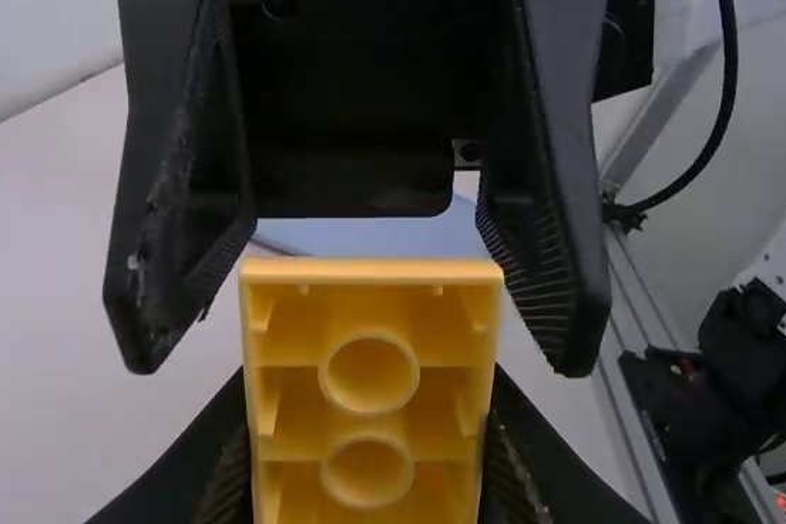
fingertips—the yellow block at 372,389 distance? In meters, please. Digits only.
0.018
